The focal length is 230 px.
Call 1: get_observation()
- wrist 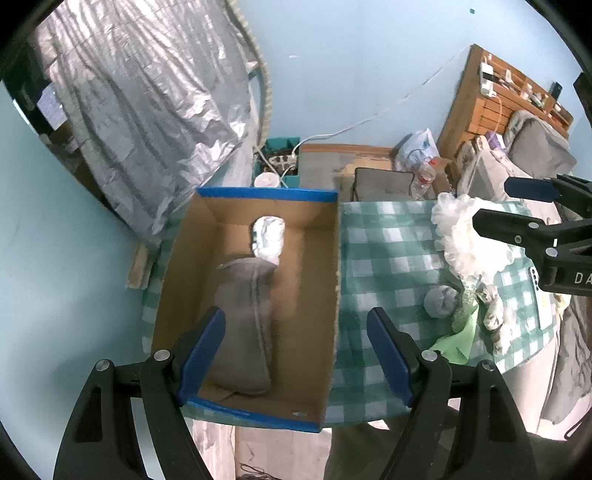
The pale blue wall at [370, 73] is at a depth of eighty-five centimetres.
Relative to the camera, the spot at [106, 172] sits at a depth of twenty-five centimetres.
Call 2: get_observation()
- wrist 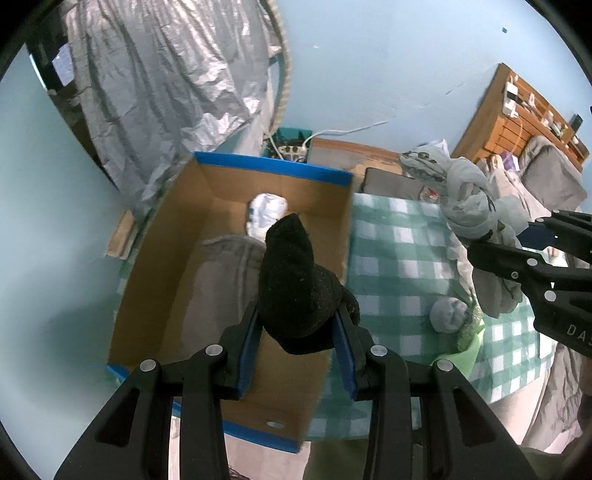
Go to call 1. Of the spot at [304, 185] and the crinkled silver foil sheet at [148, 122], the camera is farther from the spot at [304, 185].
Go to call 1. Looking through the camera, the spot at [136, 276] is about thirty-five centimetres away.
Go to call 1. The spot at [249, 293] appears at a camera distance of thirty centimetres.
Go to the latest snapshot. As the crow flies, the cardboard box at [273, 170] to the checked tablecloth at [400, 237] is twenty-two centimetres.
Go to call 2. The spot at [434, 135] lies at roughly one hundred five centimetres from the camera.
